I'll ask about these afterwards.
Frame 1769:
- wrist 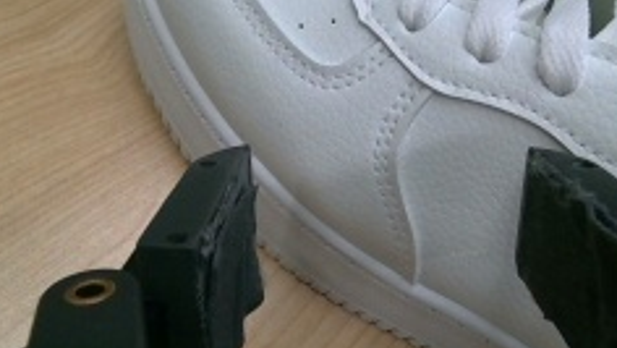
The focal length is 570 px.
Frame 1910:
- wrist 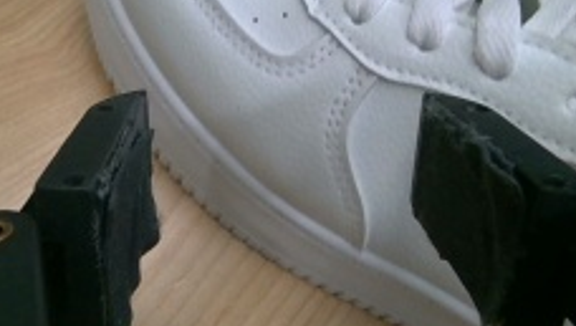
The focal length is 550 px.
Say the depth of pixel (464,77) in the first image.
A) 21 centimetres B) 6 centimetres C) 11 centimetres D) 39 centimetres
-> C
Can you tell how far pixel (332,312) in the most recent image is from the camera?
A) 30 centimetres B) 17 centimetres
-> B
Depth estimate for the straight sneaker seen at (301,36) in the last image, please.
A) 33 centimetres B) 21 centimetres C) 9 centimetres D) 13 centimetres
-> D
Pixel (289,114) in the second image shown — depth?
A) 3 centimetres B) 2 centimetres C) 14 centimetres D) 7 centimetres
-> C
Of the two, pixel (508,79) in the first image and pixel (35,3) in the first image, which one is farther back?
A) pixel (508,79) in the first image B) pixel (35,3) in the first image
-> B
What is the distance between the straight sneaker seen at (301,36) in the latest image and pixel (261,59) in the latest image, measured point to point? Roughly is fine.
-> 1 centimetre.
